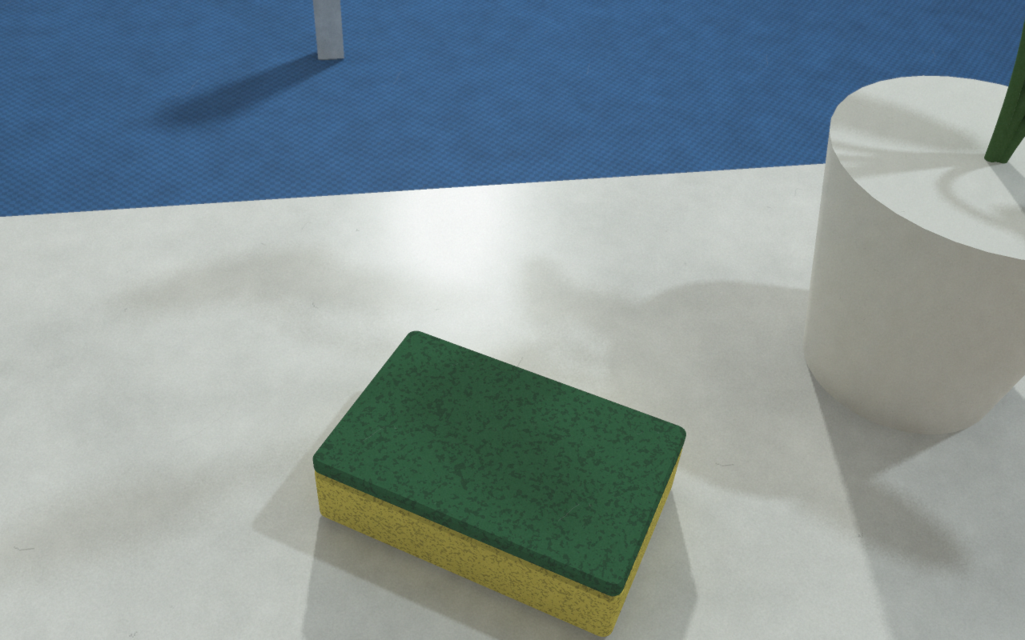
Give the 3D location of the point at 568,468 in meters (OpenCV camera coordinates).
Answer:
(0.018, 0.048, 0.312)

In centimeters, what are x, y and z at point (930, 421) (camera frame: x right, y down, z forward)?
(15.7, 3.8, 36.5)

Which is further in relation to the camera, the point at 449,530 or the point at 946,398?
the point at 946,398

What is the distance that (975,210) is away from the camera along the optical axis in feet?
1.014

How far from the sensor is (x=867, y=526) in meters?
0.340

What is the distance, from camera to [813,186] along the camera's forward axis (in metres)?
0.489

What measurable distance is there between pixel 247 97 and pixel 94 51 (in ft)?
1.103

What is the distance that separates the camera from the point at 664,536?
332 millimetres

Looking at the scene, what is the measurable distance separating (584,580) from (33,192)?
1455 mm

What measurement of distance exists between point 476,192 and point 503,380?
156mm

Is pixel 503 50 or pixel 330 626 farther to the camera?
pixel 503 50

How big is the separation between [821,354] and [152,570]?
0.255m

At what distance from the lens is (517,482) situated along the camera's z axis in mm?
307

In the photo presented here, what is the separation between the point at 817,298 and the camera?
37.1 cm

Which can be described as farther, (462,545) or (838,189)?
(838,189)

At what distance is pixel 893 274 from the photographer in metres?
0.321

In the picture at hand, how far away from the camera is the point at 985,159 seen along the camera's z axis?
0.331m

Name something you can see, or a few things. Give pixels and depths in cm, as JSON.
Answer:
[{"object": "sponge", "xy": [502, 478], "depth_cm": 30.8}]
